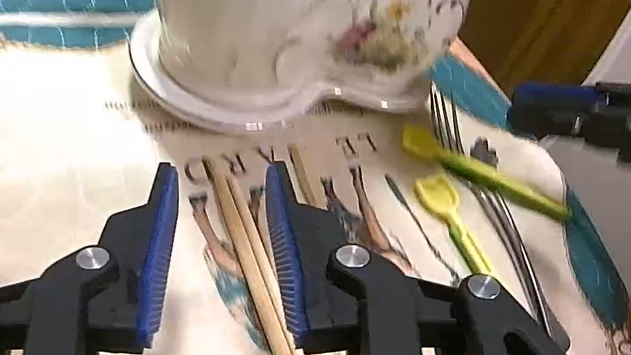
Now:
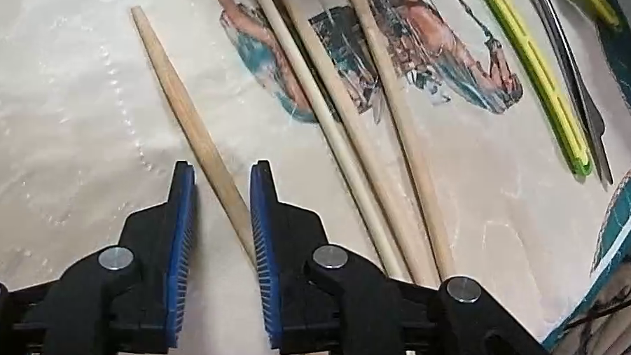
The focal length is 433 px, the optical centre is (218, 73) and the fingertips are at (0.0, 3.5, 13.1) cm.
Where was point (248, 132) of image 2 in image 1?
[213, 351]
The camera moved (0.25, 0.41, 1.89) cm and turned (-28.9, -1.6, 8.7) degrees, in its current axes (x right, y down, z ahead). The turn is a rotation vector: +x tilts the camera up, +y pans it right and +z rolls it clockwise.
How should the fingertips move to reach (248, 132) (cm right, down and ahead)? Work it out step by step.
Match in image 1: (213, 351)
Lens distortion: too large to triangulate
Depth: about 14.0 cm
Right of the camera = (x - centre x) * depth / focal length = (248 - 218) * 14.0 / 433 = 1.0 cm
Down from the camera = (y - centre y) * depth / focal length = (132 - 73) * 14.0 / 433 = 1.9 cm
Offset = (right, down, depth) - fingertips = (1.0, 1.9, 14.0) - (0.0, 3.5, 13.1) = (1.0, -1.6, 0.9) cm
Between the fingers? maybe
